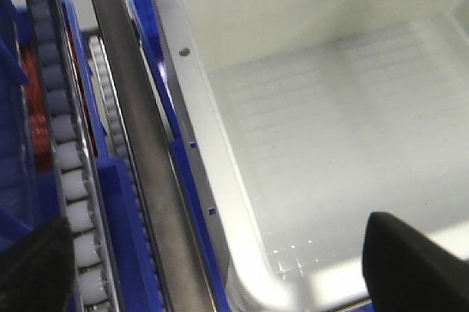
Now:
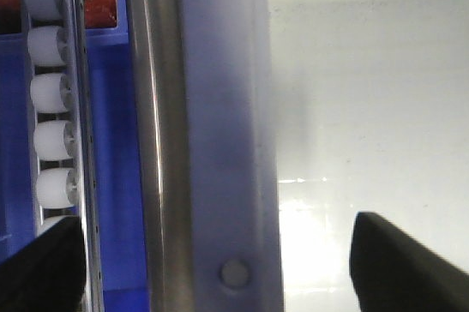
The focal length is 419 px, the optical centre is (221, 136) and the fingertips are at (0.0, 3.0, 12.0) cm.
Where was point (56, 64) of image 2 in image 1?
[76, 166]
